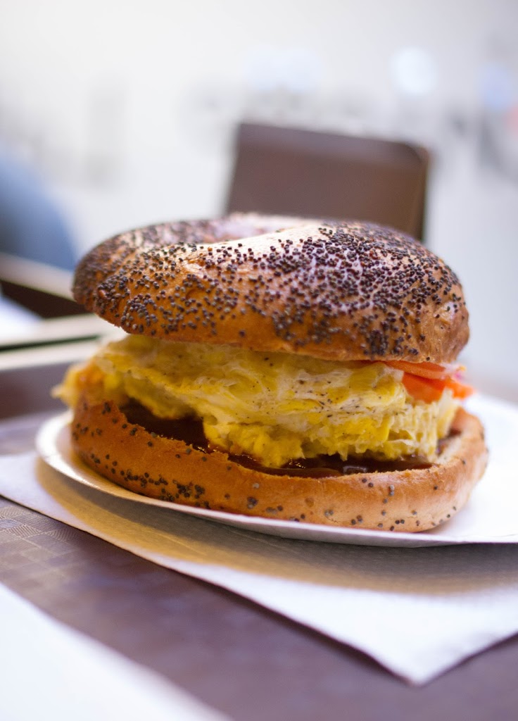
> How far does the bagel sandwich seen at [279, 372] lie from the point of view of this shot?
331 millimeters
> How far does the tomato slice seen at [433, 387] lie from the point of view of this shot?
354 millimeters
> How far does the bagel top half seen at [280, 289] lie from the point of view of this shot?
324 millimeters
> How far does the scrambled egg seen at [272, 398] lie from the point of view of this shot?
331 millimeters
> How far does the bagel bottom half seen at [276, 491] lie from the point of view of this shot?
322 millimeters
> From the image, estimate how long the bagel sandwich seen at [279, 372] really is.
120 millimeters
